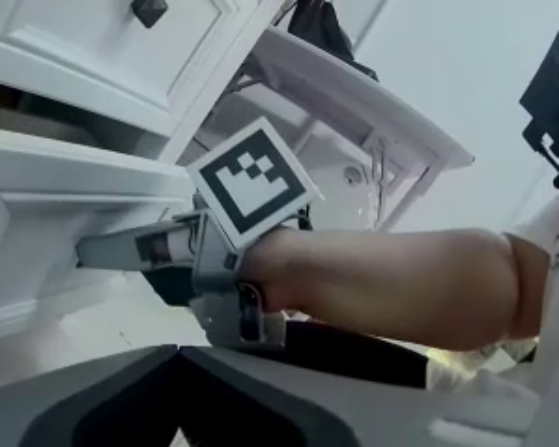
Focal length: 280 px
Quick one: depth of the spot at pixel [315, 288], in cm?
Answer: Approximately 21.4 cm
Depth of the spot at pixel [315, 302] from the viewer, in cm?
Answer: Approximately 21.8 cm
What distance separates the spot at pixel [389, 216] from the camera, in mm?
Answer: Approximately 730 mm
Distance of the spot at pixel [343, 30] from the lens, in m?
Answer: Approximately 0.834 m
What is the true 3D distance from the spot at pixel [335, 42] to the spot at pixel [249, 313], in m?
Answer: Approximately 0.888 m
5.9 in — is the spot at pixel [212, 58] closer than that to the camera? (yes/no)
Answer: No
